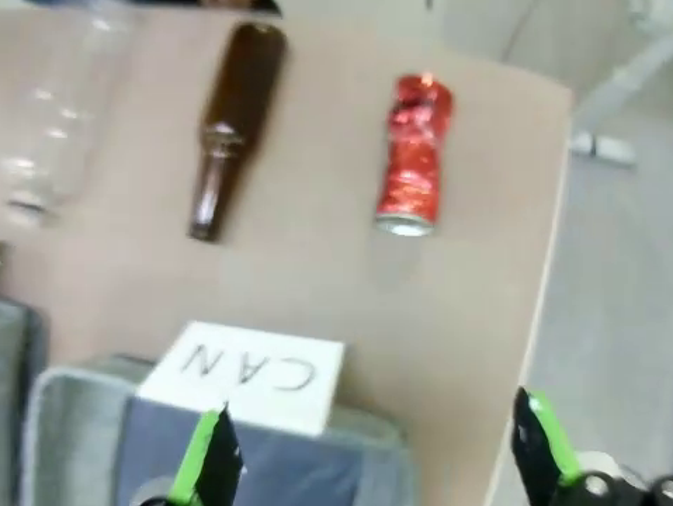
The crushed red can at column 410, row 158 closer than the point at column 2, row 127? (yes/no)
yes
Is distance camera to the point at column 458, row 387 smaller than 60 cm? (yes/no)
yes
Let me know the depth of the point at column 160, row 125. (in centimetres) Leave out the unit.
45.3
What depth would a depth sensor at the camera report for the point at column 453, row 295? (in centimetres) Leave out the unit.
42.2
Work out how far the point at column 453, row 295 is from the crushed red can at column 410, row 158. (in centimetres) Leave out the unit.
12.0
